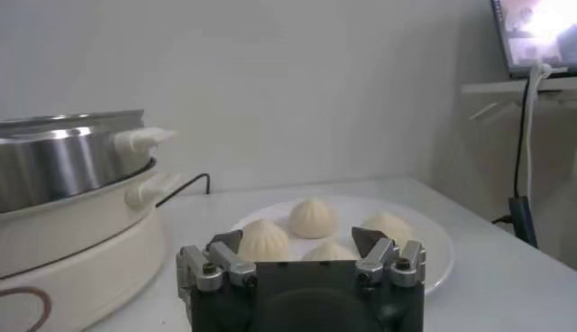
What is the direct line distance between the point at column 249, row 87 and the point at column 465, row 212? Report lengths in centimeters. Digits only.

52.3

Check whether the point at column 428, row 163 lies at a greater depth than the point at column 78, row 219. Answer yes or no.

yes

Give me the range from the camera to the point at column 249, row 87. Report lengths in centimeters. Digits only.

69.5

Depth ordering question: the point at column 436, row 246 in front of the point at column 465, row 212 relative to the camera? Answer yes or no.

yes

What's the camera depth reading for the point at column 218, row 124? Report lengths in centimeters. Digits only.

70.6

